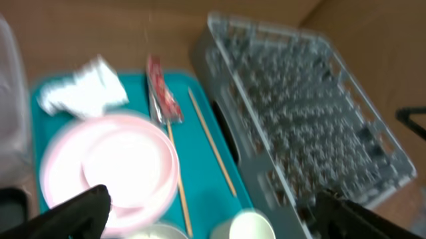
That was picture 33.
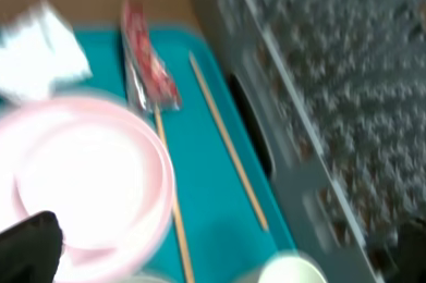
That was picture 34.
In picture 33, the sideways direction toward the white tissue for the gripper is left.
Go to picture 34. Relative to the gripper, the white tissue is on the left.
